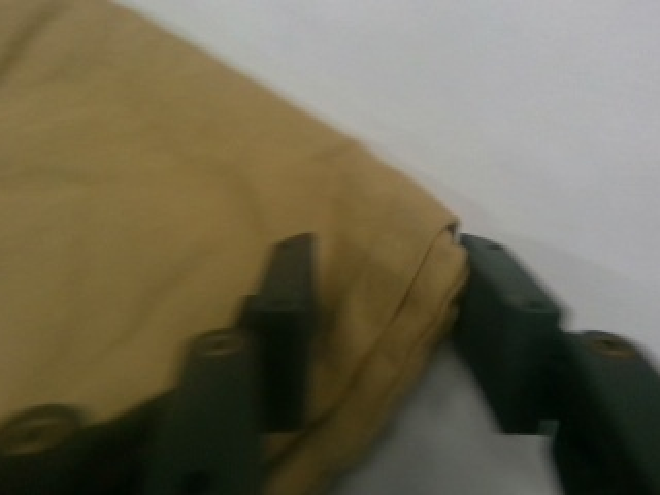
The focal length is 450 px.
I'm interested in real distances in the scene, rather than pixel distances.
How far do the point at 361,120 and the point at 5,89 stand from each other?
3.62 inches

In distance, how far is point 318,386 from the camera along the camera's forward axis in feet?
0.265

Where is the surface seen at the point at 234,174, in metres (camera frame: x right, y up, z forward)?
(-0.022, 0.017, 0.102)

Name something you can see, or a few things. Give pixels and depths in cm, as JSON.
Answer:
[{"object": "tan garment", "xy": [116, 207], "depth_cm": 10.2}]

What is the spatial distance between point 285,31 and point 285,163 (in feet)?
0.214

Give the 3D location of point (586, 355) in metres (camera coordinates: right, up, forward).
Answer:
(0.037, -0.016, 0.063)

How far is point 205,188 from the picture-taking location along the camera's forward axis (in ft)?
0.336

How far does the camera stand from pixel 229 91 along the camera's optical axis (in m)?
0.112

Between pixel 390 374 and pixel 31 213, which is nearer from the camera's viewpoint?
pixel 390 374

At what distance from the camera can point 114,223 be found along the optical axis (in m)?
0.100

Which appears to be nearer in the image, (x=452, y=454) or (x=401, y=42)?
(x=452, y=454)

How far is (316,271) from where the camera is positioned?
0.086m

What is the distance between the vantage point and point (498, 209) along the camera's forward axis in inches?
4.49

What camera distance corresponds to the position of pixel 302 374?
0.072 meters

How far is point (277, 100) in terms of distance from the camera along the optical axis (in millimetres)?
108

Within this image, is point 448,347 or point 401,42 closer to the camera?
point 448,347

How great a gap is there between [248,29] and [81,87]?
55 mm
